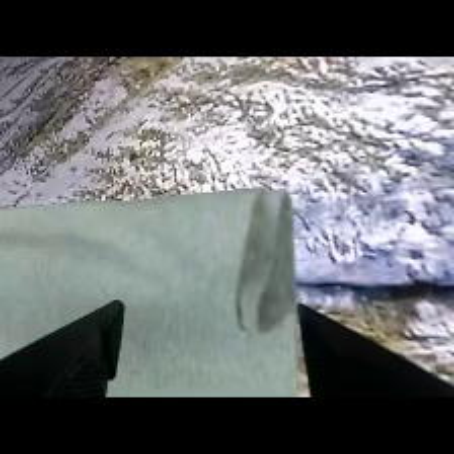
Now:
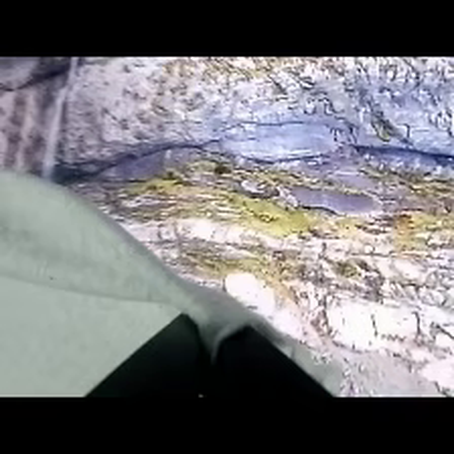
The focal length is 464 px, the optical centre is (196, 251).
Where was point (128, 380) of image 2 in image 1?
on the gripper
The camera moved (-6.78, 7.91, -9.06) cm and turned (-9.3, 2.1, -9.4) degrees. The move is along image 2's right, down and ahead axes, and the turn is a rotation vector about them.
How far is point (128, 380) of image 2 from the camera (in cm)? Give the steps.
Same point in image 1: it moves with the camera, so can't triangulate
Depth ~ 12.9 cm
